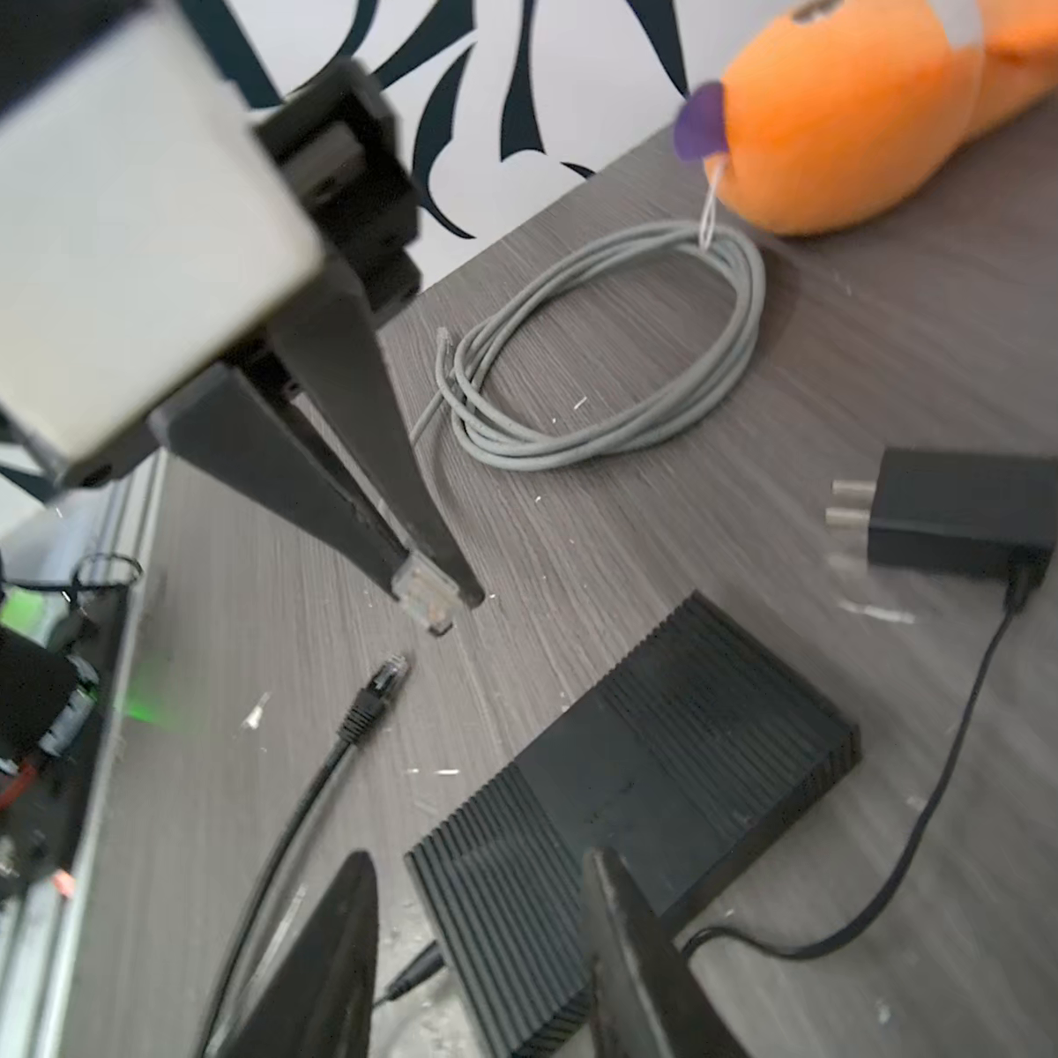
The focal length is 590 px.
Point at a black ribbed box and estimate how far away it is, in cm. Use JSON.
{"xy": [699, 747], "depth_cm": 18.9}
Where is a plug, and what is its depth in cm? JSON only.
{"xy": [957, 512], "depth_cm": 19.5}
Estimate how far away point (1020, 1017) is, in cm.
14.6
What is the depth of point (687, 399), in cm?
30.9
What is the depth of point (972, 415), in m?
0.240
